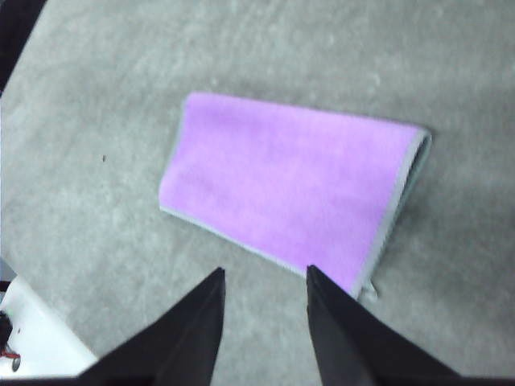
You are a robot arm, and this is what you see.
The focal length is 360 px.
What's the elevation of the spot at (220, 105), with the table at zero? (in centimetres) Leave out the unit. 2
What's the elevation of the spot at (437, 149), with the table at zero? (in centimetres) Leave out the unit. 0
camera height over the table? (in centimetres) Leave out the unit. 24
